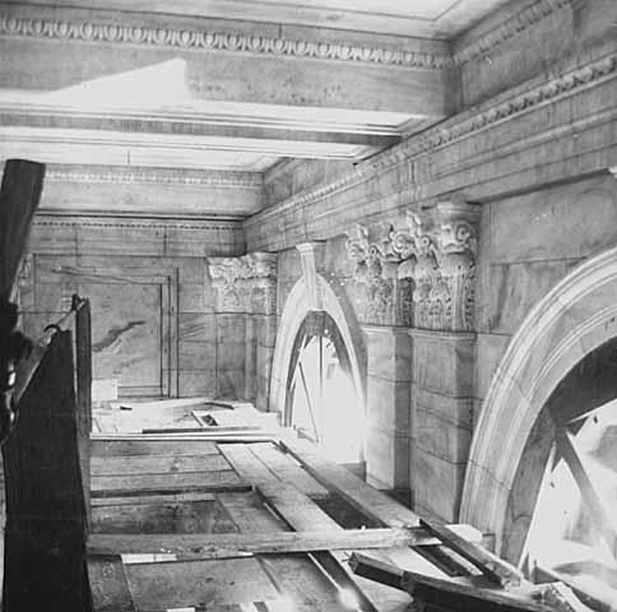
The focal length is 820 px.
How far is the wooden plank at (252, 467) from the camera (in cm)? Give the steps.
Edges: (217, 445), (279, 481)
Actual span ~ 39.9 cm
Span in pixels = sqrt((279 - 217)**2 + (481 - 445)**2) = 72 px
Distance from the camera = focal length * actual span / span in pixels = 820 * 39.9 / 72 = 454.4 cm
